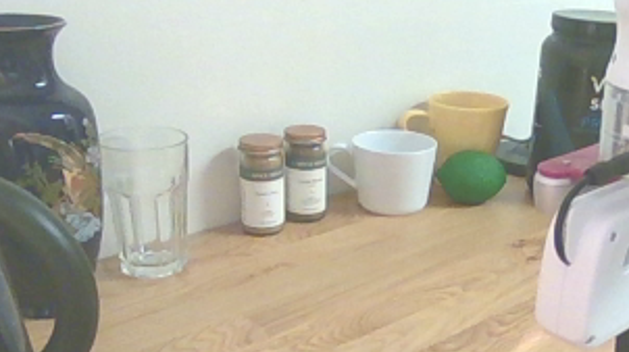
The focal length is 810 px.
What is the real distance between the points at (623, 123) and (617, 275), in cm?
8.1
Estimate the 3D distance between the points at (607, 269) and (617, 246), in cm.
1.3
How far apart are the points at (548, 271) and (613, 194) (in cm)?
5.2
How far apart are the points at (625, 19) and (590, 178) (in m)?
0.087
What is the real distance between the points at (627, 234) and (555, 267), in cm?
4.1
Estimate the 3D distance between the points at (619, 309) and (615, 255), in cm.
3.6
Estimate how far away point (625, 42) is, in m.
0.423
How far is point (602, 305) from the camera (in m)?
0.421
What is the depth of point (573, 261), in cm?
41.3
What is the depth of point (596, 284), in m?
0.411
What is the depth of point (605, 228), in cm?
40.2
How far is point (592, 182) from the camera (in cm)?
40.3
